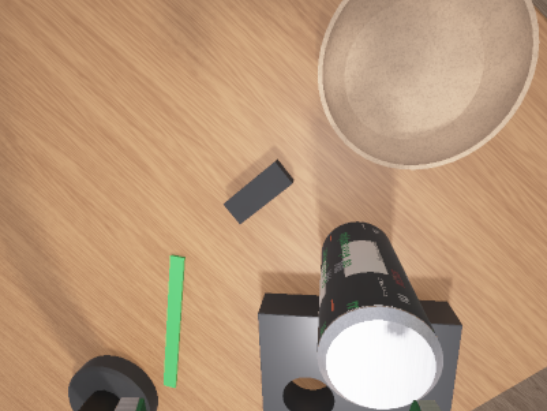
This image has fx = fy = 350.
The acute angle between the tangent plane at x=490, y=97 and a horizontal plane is 53°.
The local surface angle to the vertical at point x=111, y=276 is 90°.
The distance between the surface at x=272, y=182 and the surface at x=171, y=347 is 0.190 meters.
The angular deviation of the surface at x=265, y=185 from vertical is 90°.
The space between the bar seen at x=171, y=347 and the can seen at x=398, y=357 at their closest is 0.117 meters.
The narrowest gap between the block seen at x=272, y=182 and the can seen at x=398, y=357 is 0.048 meters.
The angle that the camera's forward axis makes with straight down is 16°.
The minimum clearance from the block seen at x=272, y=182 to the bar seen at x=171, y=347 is 0.064 meters.
